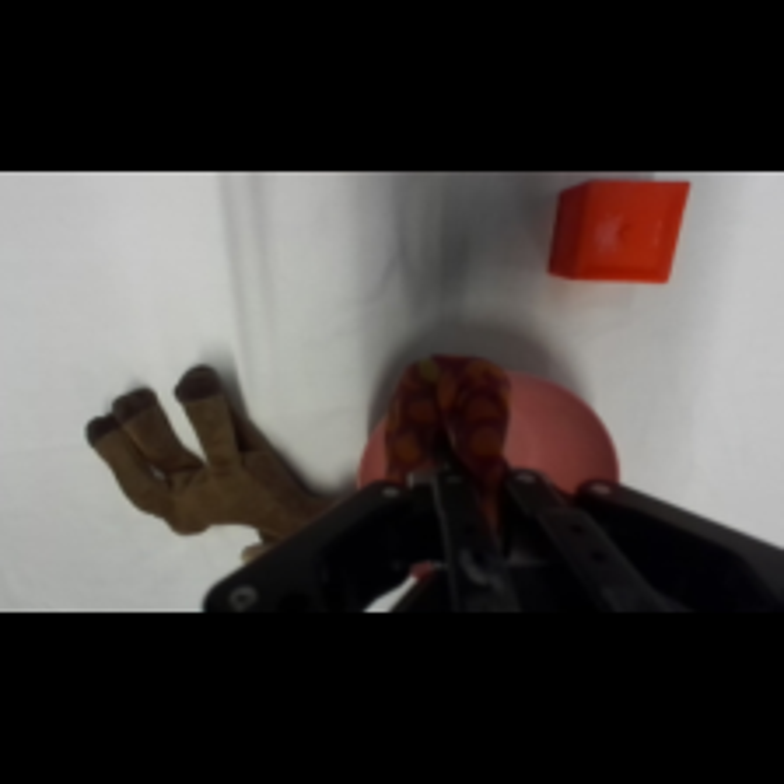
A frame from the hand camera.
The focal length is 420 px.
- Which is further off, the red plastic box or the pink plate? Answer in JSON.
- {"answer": "pink plate"}
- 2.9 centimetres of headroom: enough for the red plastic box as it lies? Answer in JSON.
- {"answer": false}
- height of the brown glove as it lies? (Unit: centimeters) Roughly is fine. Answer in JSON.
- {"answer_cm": 5}
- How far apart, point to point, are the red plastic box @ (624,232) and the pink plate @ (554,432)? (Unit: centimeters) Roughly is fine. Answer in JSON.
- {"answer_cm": 14}
